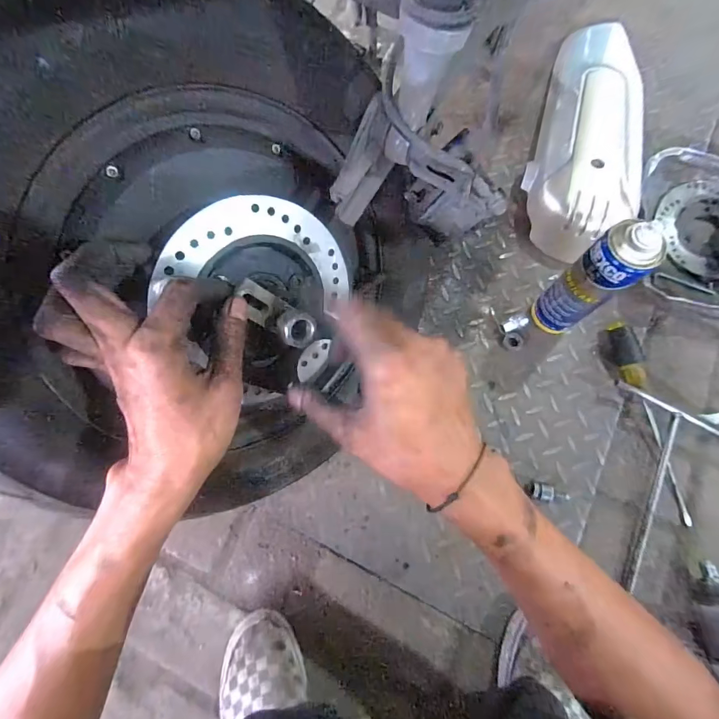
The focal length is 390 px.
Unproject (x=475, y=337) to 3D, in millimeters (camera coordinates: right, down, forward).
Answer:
(178, -34, 604)

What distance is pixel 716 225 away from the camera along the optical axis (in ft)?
2.07

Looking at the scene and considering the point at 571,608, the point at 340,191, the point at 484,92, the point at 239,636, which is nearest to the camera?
the point at 571,608

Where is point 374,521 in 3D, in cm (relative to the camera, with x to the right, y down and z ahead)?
(2.0, 21.6, 52.6)

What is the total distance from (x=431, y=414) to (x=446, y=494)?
50 millimetres

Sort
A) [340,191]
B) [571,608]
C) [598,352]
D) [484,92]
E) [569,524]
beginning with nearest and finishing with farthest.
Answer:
[571,608] → [340,191] → [569,524] → [598,352] → [484,92]

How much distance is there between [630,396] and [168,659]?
0.70 metres

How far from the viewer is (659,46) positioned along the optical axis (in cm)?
75.8

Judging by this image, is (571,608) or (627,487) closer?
(571,608)

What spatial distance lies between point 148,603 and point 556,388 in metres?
0.62

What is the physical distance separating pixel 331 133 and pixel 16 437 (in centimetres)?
34.7

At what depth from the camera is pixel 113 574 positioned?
23.1cm

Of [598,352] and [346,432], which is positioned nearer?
[346,432]

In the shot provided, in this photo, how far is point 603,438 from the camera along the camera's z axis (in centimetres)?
56.4

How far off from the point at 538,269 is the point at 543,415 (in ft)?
0.78

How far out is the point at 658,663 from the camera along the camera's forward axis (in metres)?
0.24

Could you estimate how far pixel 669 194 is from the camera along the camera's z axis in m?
0.66

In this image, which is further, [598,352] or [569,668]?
[598,352]

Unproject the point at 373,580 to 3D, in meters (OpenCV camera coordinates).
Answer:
(0.018, 0.286, 0.510)

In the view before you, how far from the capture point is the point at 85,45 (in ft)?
0.83

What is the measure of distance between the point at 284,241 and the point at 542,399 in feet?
1.45

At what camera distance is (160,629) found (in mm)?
488

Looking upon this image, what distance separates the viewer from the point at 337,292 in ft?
1.24
